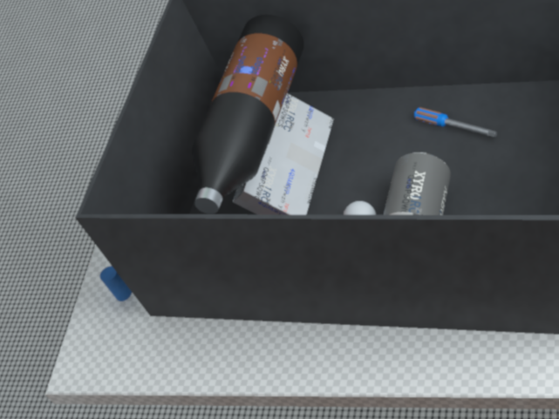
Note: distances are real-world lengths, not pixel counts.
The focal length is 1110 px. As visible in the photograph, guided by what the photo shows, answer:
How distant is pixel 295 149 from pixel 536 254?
0.448 meters

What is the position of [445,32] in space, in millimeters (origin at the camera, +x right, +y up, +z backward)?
(220, 236, -1472)

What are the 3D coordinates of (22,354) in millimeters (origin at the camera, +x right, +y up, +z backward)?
(-563, -319, -2427)

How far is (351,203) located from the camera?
4.686 feet

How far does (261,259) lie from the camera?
4.226 ft

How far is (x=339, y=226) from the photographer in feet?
3.912

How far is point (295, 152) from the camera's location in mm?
1496

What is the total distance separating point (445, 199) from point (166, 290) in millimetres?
371

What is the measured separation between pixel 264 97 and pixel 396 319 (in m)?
0.330

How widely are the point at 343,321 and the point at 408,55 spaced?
0.399m

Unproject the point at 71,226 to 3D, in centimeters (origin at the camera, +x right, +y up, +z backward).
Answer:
(-49.1, -4.1, -262.4)

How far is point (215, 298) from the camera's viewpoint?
4.568ft

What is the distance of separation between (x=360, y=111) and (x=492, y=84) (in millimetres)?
188

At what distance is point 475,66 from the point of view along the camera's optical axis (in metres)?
1.510

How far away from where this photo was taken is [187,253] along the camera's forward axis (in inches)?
51.90

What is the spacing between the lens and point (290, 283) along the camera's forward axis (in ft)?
4.320

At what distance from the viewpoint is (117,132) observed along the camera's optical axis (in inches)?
54.77
